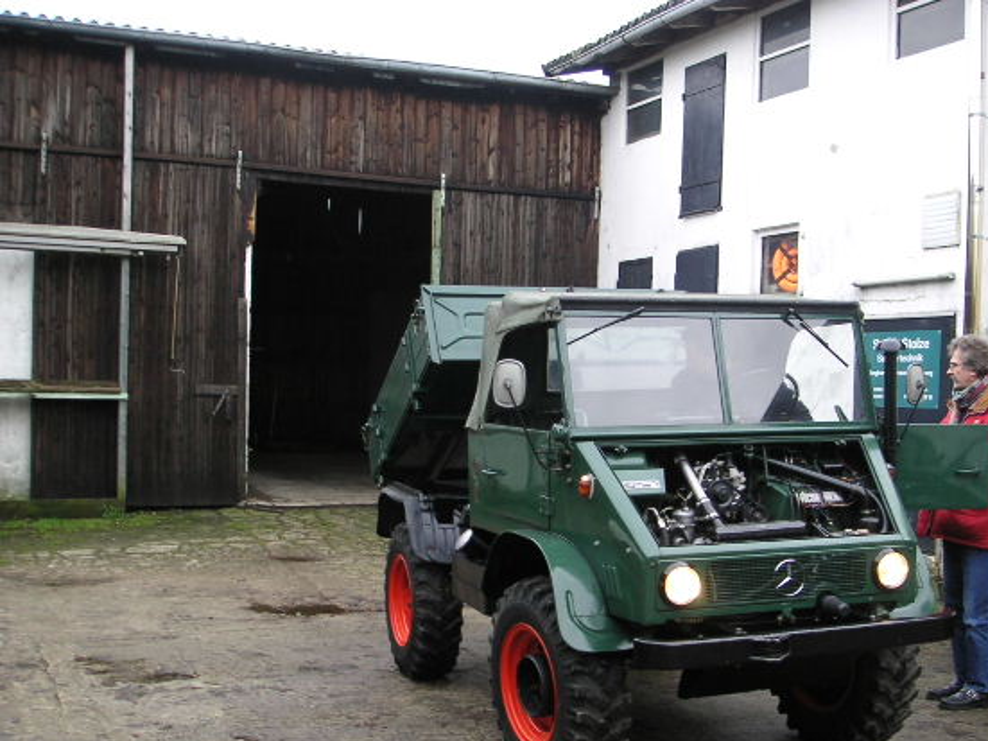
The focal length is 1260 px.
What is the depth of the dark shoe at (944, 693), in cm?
630.0
